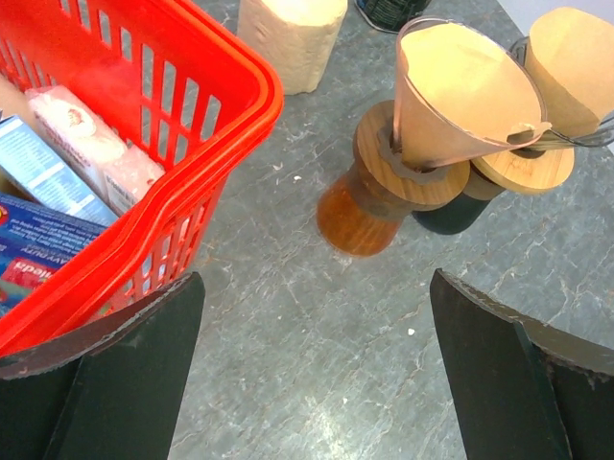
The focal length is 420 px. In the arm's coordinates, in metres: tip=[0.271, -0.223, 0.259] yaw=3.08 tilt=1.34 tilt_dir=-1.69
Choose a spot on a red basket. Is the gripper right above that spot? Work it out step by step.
Red basket: at (102, 47)
Where the gripper would land: (246, 372)
Offset right in the picture: about -0.117 m
Offset up in the picture: about 0.156 m
Picture right, in the arm's axes = (cos(yaw), sin(yaw)) = (cos(3.08), sin(3.08)) = (-0.998, 0.062)
Picture up, in the arm's axes = (-sin(yaw), cos(yaw)) = (-0.062, -0.998)
Move = offset right * picture right + offset up * picture up = -0.117 * (-0.998, 0.062) + 0.156 * (-0.062, -0.998) = (0.107, -0.163) m
Goal = tip + move = (0.271, -0.223) + (0.107, -0.163) = (0.378, -0.386) m
Distance to move = sqrt(0.107^2 + (-0.163)^2) = 0.195 m
Lined up (within 0.02 m)? 0.195 >= 0.02, so no
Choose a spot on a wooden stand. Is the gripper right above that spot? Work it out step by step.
Wooden stand: at (382, 191)
Where the gripper would land: (246, 372)
Offset right in the picture: about 0.078 m
Offset up in the picture: about 0.115 m
Picture right, in the arm's axes = (cos(yaw), sin(yaw)) = (cos(3.08), sin(3.08)) = (-0.998, 0.062)
Picture up, in the arm's axes = (-sin(yaw), cos(yaw)) = (-0.062, -0.998)
Move = offset right * picture right + offset up * picture up = 0.078 * (-0.998, 0.062) + 0.115 * (-0.062, -0.998) = (-0.085, -0.110) m
Goal = tip + move = (0.271, -0.223) + (-0.085, -0.110) = (0.186, -0.333) m
Distance to move = sqrt((-0.085)^2 + (-0.110)^2) = 0.139 m
Lined up (within 0.02 m)? 0.139 >= 0.02, so no
